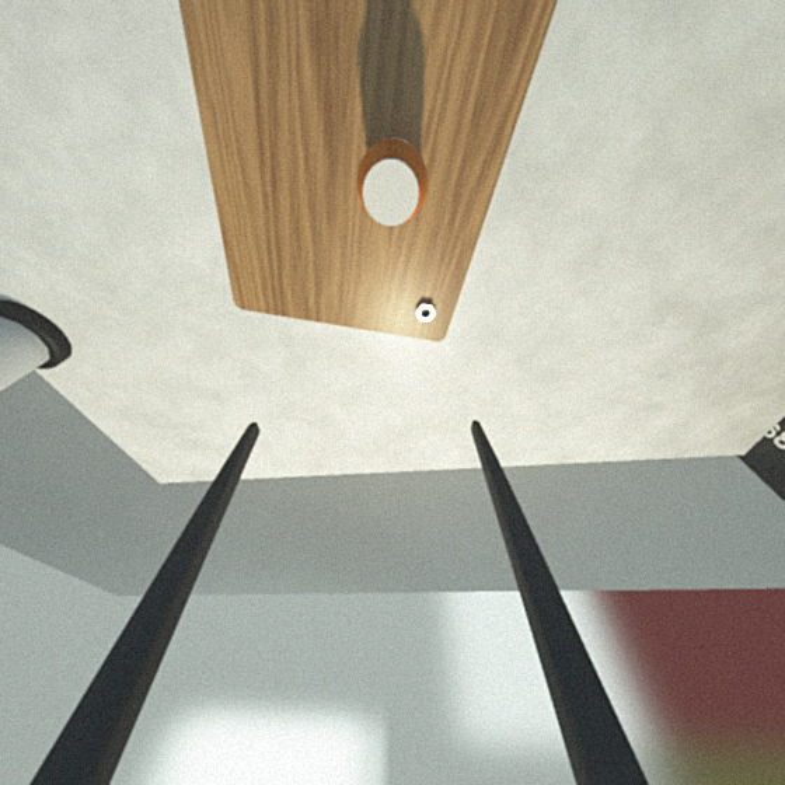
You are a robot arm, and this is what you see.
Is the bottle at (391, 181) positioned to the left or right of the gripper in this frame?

right

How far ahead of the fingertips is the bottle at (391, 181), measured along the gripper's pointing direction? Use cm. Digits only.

11.1

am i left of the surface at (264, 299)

no

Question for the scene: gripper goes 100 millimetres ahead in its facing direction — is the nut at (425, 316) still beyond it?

yes

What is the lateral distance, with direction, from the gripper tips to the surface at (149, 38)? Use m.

left: 0.162

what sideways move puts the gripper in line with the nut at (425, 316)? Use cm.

right: 5.4

